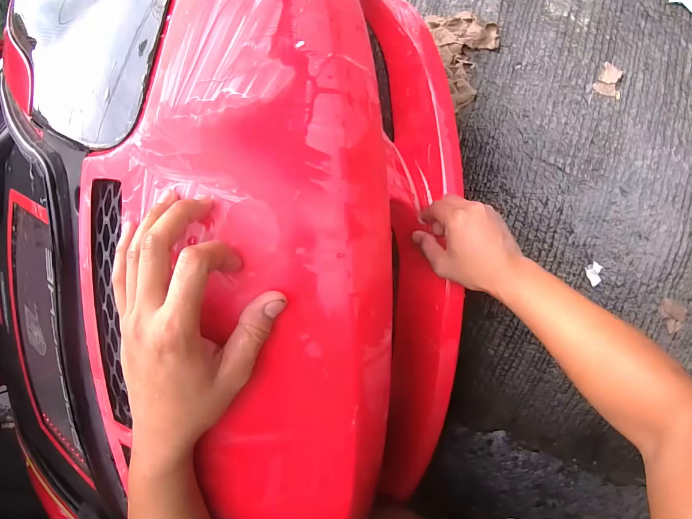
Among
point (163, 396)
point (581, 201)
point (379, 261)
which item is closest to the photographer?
point (163, 396)

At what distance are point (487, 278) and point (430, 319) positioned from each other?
13.1 centimetres

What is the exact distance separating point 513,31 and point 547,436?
805 mm

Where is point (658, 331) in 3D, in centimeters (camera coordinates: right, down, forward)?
(51.9, 12.5, 45.1)

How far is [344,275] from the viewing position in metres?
0.26

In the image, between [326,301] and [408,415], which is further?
[408,415]

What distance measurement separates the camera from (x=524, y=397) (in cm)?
60.9

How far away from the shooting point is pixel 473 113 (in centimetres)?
64.4

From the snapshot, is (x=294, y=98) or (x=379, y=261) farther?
(x=379, y=261)

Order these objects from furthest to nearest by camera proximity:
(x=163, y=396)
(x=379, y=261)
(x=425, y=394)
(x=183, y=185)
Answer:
(x=425, y=394) → (x=379, y=261) → (x=183, y=185) → (x=163, y=396)

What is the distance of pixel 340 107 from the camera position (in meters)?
0.26

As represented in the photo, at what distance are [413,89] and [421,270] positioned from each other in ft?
0.81

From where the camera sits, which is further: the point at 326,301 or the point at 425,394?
the point at 425,394

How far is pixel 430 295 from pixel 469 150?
1.099 feet

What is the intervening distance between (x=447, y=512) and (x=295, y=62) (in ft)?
2.63

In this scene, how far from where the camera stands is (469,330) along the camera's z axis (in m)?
0.67

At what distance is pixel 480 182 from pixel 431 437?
45.6 centimetres

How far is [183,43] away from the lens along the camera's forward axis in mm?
248

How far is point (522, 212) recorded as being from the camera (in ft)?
1.96

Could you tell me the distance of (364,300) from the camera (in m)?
0.28

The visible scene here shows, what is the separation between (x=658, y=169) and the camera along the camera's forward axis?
43.9cm

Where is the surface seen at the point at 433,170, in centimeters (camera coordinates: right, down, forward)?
(11.1, -11.6, 46.2)

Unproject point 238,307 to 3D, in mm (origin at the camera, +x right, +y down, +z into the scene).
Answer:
(-77, 34, 255)
